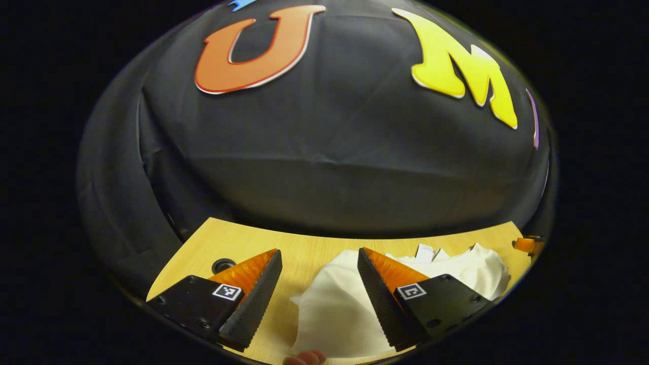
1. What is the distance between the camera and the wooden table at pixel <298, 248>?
Approximately 27.7 centimetres.
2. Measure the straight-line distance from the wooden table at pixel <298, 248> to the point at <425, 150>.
Approximately 29.8 centimetres.
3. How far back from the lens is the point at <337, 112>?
Approximately 21.4 centimetres.
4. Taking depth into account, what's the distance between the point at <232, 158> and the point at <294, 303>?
Approximately 29.5 centimetres.
